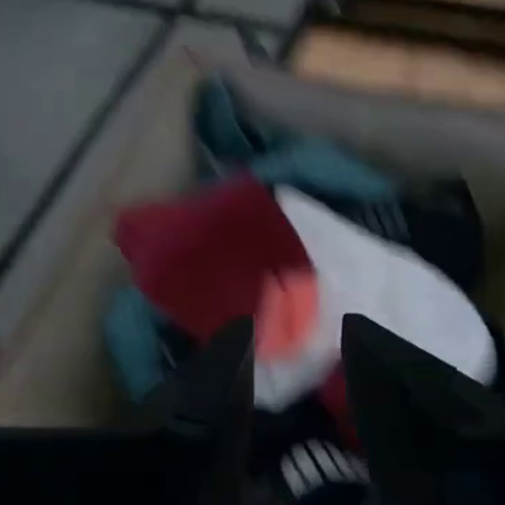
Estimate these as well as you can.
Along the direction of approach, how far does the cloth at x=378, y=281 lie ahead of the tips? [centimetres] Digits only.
12.7
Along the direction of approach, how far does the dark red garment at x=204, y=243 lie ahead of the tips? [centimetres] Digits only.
11.9
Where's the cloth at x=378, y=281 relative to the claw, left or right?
right
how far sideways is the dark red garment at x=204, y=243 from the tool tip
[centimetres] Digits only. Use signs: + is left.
+3.8
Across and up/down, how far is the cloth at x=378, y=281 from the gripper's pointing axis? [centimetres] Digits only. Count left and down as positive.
-5.3, +3.9
